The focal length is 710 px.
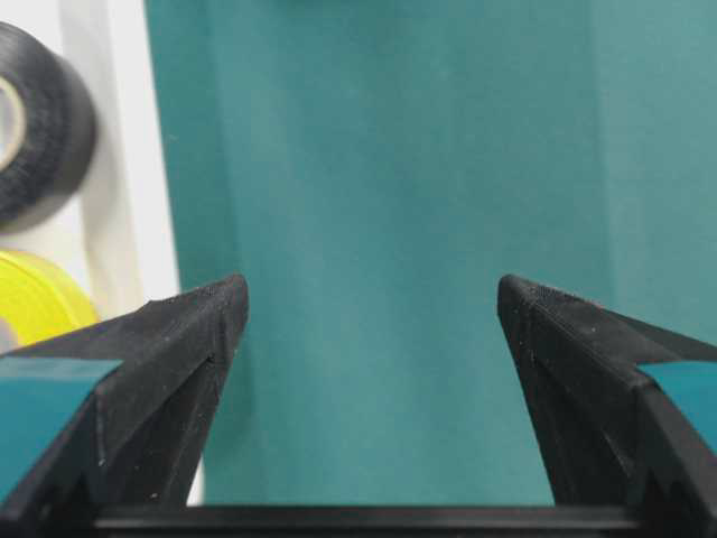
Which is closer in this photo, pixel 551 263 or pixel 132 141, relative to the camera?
pixel 132 141

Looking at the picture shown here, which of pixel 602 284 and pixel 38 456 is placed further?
pixel 602 284

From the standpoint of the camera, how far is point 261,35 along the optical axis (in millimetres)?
246

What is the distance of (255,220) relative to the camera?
24.4 centimetres

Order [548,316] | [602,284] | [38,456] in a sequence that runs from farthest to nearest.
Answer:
[602,284] > [548,316] > [38,456]

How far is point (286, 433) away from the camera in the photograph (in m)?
0.241

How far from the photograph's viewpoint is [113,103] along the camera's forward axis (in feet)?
0.804

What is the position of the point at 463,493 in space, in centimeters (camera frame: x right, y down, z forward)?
(3.9, 7.7, 23.8)

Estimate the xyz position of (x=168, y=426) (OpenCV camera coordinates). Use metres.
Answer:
(-0.033, 0.031, 0.134)

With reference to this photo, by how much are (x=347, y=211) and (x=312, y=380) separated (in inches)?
2.31

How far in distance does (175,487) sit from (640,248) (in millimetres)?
175

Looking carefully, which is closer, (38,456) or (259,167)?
(38,456)

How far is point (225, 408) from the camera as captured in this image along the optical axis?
0.242 metres

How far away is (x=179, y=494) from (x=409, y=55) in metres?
0.167

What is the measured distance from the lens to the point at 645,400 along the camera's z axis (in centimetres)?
9.0

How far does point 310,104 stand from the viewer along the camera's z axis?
0.244 meters

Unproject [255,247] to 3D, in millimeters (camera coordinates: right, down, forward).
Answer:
(-31, -6, 244)

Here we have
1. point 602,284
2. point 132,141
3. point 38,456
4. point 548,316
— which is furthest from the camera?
point 602,284

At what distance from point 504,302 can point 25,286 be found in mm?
153

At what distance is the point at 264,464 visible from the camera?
24.1 centimetres

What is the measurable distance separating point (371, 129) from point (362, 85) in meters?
0.015

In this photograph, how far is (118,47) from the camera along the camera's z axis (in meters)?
0.204

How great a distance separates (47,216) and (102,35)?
0.066 m
